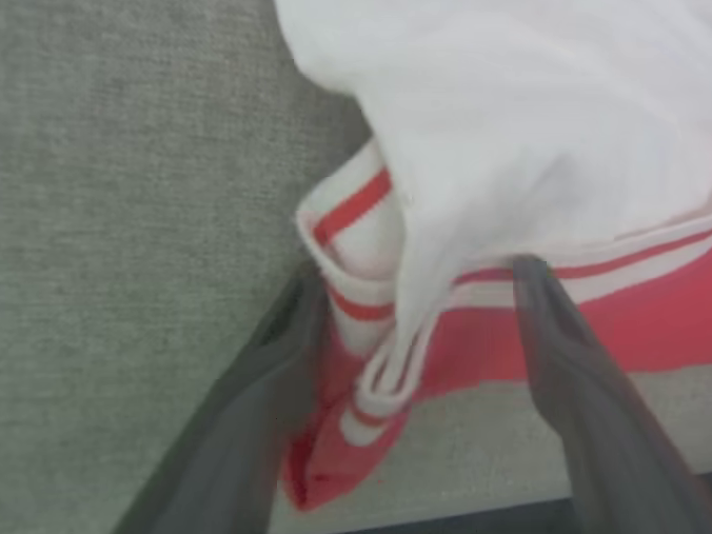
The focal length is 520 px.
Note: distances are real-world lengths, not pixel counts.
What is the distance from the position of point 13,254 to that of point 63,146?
0.024 m

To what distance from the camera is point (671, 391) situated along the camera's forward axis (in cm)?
15.9

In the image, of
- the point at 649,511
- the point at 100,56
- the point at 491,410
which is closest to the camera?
the point at 649,511

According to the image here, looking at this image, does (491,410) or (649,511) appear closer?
(649,511)

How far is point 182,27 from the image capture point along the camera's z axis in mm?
111

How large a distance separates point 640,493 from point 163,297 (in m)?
0.099

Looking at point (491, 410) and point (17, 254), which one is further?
point (491, 410)

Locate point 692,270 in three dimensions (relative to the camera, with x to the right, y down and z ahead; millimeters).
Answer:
(97, 1, 136)

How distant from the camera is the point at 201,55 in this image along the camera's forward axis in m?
0.113

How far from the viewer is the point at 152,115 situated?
0.371ft

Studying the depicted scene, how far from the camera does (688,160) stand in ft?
0.421

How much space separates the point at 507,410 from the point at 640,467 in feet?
0.297

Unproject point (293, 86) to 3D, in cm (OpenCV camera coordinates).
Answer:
(-1.4, -4.1, 11.7)

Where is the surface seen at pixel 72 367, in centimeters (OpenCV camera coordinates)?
(-5.8, 2.1, 11.9)

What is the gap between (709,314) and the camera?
0.143m

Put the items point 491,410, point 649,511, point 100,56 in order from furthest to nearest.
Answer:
point 491,410, point 100,56, point 649,511

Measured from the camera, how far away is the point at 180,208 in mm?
117

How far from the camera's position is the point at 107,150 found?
0.369 ft

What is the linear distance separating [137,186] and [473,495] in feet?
0.393

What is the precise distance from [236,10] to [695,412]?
184 mm

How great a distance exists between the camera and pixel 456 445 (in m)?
0.146

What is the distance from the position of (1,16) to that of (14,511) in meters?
0.101

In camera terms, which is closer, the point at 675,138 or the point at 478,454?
the point at 675,138
